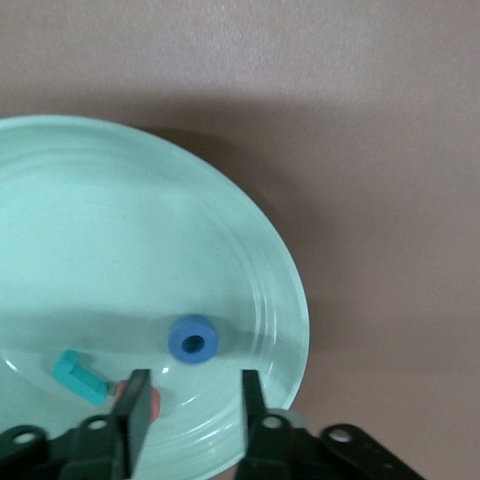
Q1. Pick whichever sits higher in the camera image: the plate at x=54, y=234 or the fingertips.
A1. The plate at x=54, y=234

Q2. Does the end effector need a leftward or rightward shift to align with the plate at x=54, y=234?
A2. Left

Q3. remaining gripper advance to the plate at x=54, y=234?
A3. 1.6 centimeters

